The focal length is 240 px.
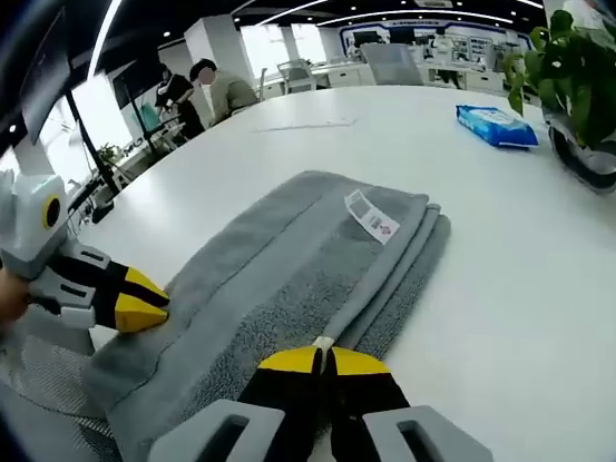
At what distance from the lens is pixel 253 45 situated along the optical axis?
11.836 ft

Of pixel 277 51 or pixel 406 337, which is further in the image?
pixel 277 51

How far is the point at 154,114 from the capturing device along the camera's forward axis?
1.336 meters

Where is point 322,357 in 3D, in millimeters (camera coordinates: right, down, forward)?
(6, 60, 98)

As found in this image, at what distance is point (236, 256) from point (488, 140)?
40.8 centimetres

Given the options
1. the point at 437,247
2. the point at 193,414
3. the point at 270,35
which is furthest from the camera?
the point at 270,35

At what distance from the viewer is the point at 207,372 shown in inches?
4.47

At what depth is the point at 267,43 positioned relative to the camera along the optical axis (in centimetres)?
381.8

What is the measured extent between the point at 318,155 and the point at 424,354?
31.4 cm

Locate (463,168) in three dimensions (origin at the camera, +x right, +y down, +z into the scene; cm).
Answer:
(19.8, -8.1, 24.4)

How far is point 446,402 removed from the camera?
8.5cm

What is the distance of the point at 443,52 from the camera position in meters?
1.919

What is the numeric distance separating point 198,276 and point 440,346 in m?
0.194

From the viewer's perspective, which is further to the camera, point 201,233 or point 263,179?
point 263,179

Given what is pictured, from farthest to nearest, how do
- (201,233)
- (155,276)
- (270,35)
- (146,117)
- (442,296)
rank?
(270,35), (146,117), (201,233), (155,276), (442,296)

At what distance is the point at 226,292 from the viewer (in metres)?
0.164

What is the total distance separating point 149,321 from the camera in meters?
0.149

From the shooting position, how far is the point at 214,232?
25.7 cm

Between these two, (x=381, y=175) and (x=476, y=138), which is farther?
(x=476, y=138)

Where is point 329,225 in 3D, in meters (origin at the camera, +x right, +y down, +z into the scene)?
(0.017, -0.004, 0.190)

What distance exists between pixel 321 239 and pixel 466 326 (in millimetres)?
123

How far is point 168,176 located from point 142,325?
48.4cm
